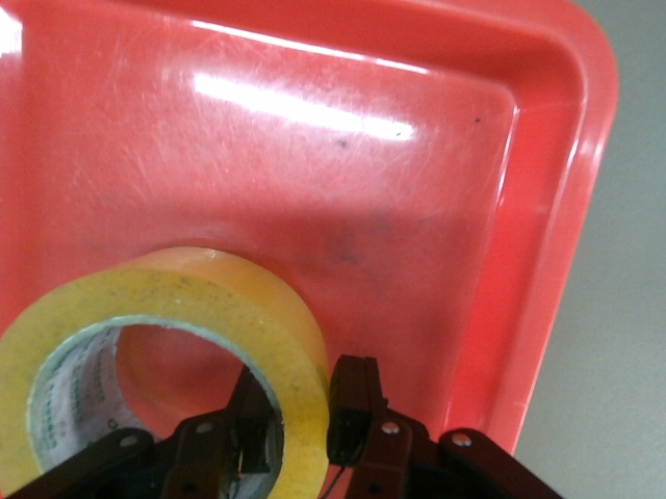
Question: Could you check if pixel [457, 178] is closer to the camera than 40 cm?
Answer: yes

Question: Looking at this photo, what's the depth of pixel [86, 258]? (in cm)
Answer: 17.8

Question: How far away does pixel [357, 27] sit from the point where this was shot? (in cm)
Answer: 15.5

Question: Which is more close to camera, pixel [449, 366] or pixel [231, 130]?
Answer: pixel [231, 130]

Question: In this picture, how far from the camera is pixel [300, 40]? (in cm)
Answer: 16.3

